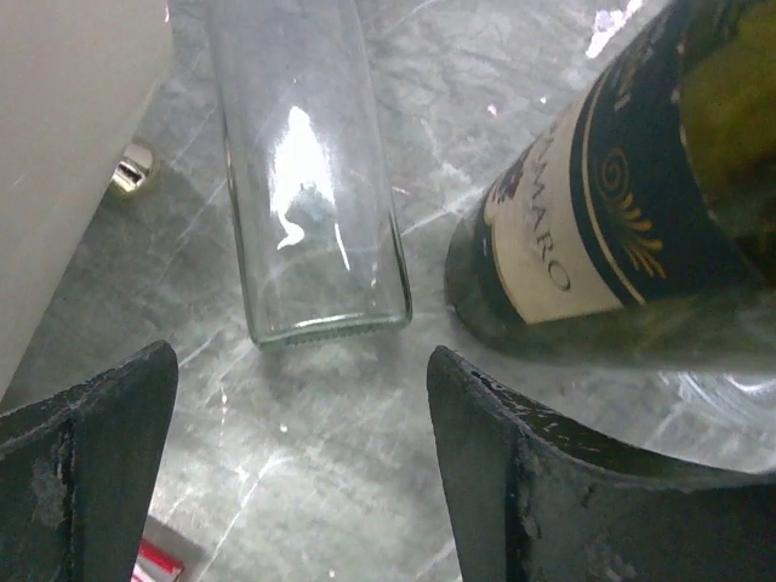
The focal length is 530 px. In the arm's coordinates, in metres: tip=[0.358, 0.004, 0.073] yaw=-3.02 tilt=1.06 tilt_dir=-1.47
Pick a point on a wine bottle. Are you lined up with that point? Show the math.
Wine bottle: at (663, 203)
Where the gripper would land if lowered vertically: (301, 364)
Gap right in the picture: about 0.057 m
Gap up in the picture: about 0.019 m
Picture right, in the arm's axes = (cos(yaw), sin(yaw)) = (cos(-3.02), sin(-3.02)) = (-0.993, -0.121)
Picture up, in the arm's axes = (-sin(yaw), cos(yaw)) = (0.121, -0.993)
Move = gap right * picture right + gap up * picture up = 0.057 * (-0.993, -0.121) + 0.019 * (0.121, -0.993) = (-0.054, -0.026) m
Goal = tip + move = (0.358, 0.004) + (-0.054, -0.026) = (0.304, -0.022) m
Distance to move = sqrt((-0.054)^2 + (-0.026)^2) = 0.060 m
Lined up (within 0.02 m)? 0.060 >= 0.02, so no
